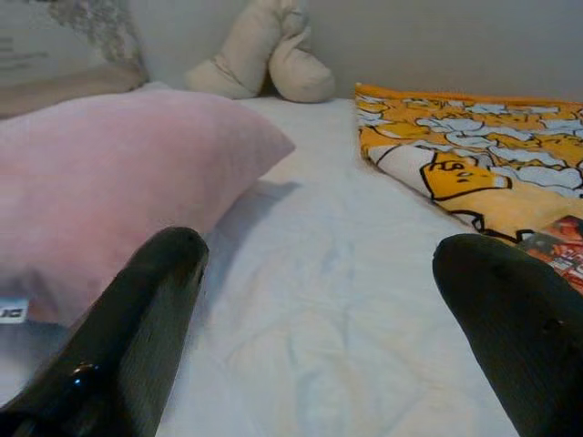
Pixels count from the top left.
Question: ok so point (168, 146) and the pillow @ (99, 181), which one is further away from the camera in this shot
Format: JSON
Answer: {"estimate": "point (168, 146)"}

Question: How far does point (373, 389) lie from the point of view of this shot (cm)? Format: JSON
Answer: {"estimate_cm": 27.4}

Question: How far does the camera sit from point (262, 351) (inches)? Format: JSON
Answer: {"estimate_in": 11.8}

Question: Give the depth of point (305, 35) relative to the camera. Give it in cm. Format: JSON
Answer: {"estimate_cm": 116.5}

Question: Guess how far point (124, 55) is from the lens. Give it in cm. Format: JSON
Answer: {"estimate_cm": 134.3}

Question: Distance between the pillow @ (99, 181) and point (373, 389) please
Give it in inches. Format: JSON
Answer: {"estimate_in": 9.9}

